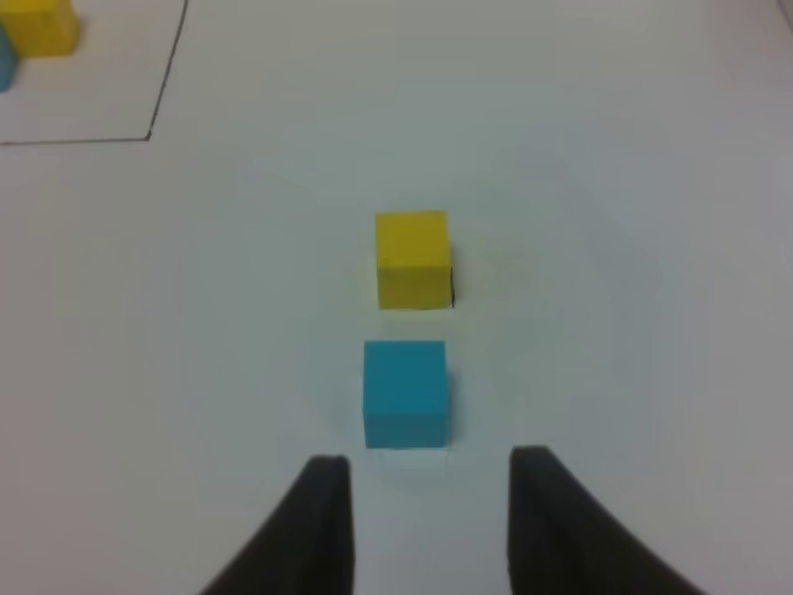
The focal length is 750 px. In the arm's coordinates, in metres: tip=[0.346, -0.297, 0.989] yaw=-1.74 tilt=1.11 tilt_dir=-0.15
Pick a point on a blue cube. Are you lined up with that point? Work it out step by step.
Blue cube: pixel (404, 391)
Where the gripper would land if it went straight down: below the picture
Gap right in the picture ≈ -0.001 m
Gap up in the picture ≈ 0.148 m
Picture right, in the arm's axes = (cos(yaw), sin(yaw)) = (cos(-1.74), sin(-1.74)) = (-0.168, -0.986)
Picture up, in the arm's axes = (-sin(yaw), cos(yaw)) = (0.986, -0.168)
Move = gap right × picture right + gap up × picture up = -0.001 × (-0.168, -0.986) + 0.148 × (0.986, -0.168) = (0.146, -0.024) m
New position = tip + move = (0.346, -0.297) + (0.146, -0.024) = (0.492, -0.321) m
Distance to move = √(0.146² + (-0.024)²) = 0.148 m
Lined up (within 0.02 m)? 0.148 ≥ 0.02, so no
